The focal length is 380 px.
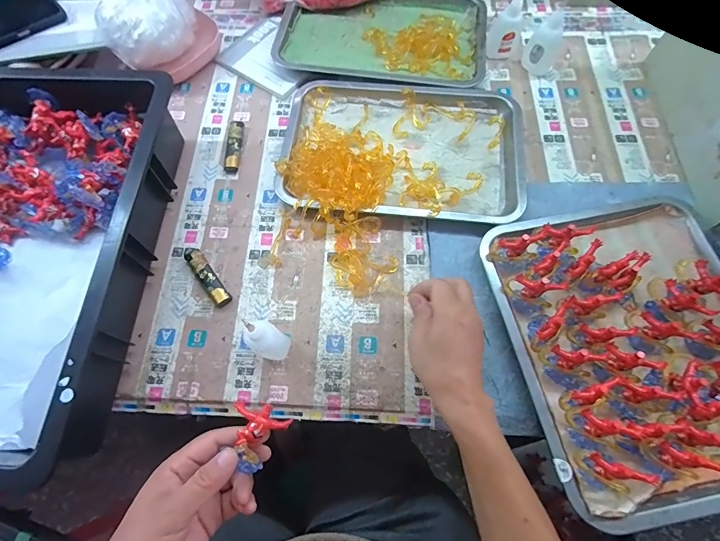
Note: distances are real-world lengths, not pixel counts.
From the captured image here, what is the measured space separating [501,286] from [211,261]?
0.34m

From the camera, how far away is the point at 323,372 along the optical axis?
398 mm

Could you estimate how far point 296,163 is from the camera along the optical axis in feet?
1.55

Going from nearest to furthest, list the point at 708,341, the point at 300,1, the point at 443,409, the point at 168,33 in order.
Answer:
1. the point at 443,409
2. the point at 708,341
3. the point at 168,33
4. the point at 300,1

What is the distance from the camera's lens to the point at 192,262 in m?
0.43

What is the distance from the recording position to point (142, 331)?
1.356ft

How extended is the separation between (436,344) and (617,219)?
0.29 m

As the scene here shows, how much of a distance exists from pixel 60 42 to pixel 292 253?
0.47 metres

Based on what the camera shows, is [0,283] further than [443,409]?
Yes

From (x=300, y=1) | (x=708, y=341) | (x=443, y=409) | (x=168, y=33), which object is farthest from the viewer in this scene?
(x=300, y=1)

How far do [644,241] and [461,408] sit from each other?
0.32 meters

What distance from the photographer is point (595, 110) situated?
1.760ft

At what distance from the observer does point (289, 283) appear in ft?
1.44

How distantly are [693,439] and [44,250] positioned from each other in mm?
714

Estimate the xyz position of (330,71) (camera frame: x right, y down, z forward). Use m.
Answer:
(-0.043, -0.285, 0.546)

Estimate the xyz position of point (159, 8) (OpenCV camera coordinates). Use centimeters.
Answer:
(-27.0, -35.1, 50.7)

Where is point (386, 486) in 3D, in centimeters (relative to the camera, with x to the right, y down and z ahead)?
(3.6, 29.4, 50.3)

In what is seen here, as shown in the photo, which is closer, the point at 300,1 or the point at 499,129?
the point at 499,129

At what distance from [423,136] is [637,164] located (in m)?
0.28

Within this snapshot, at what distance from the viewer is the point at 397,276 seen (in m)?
0.44

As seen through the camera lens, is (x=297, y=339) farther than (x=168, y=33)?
No

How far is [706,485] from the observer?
346 mm

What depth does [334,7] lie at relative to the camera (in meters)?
0.60
